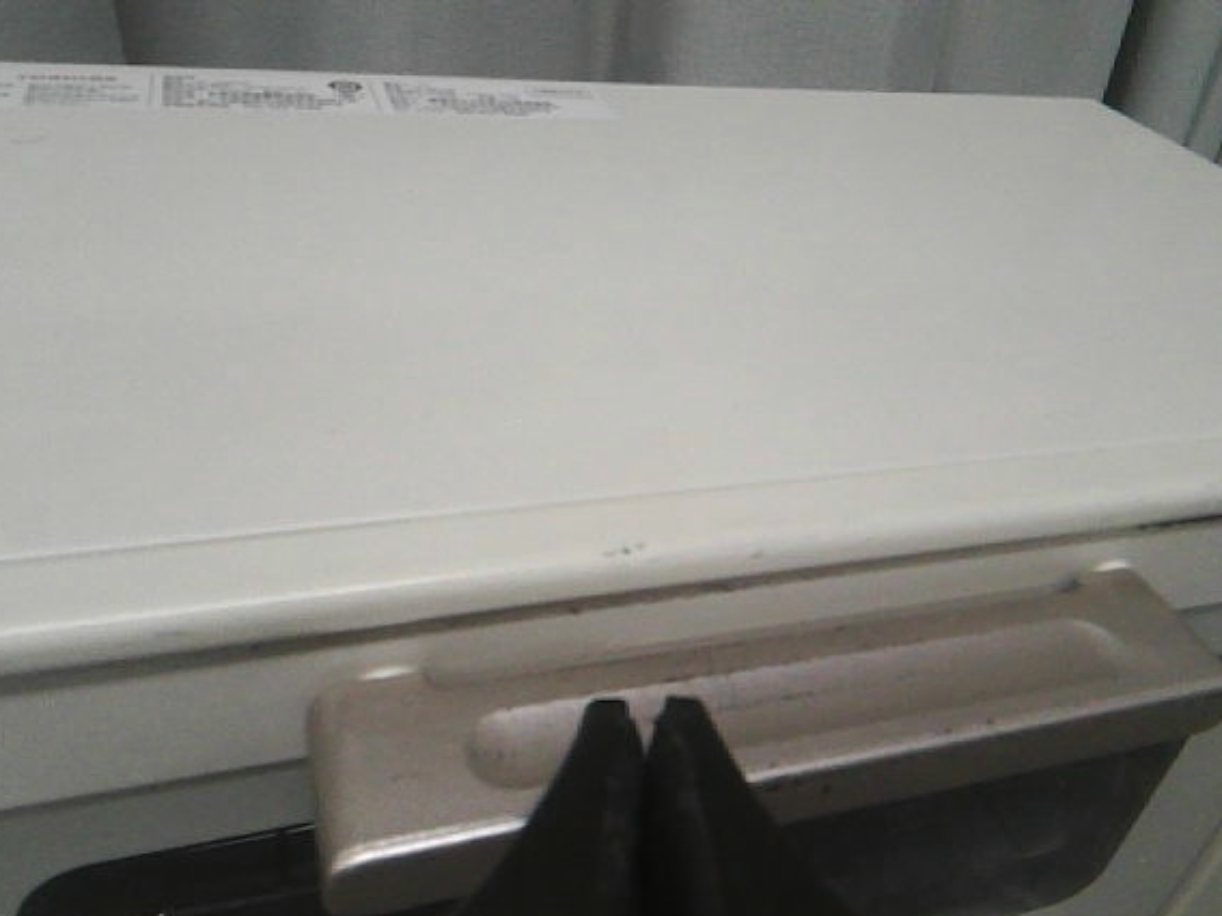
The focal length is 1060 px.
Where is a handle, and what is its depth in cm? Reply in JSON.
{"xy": [869, 710], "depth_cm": 14.5}
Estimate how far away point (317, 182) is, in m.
0.230
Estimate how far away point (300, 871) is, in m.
0.158
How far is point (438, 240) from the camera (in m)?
0.213
